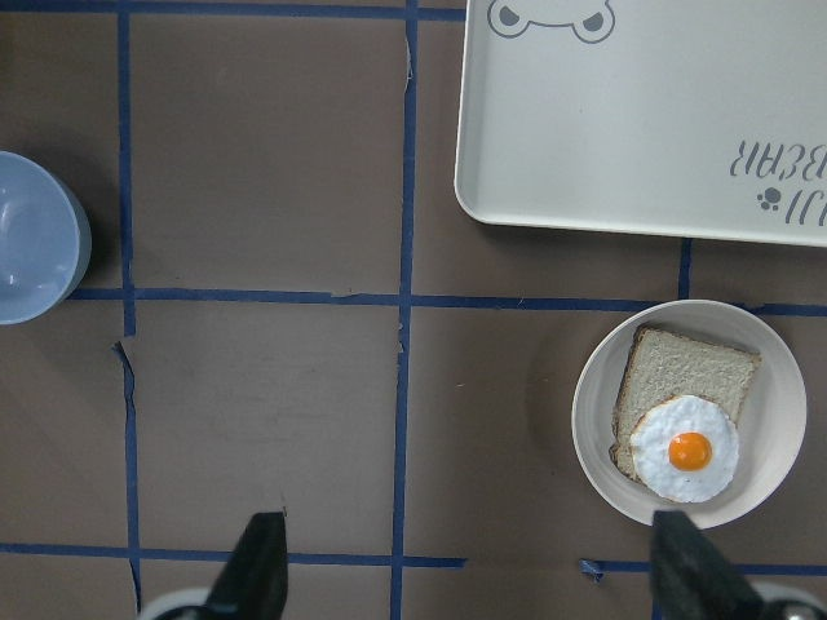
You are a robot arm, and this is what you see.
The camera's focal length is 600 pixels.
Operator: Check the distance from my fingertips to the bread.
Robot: The fingertips are 397 millimetres from the bread.
